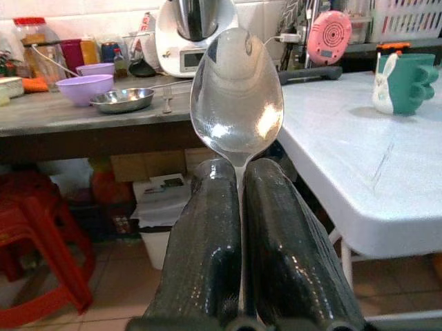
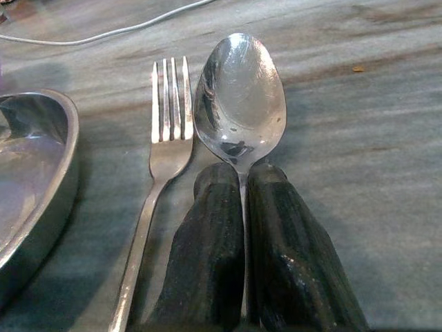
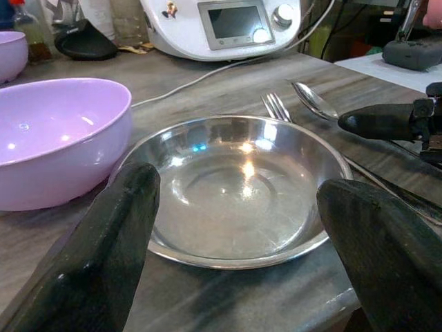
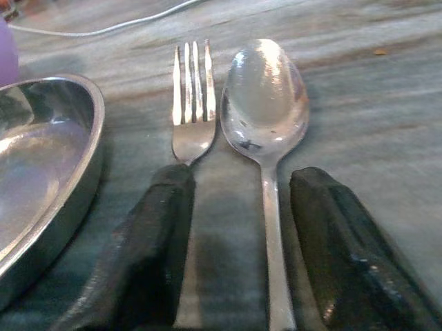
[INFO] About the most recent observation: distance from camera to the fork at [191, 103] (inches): 6
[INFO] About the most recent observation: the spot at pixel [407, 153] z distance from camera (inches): 4
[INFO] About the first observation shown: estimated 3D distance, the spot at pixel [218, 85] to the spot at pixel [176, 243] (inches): 3
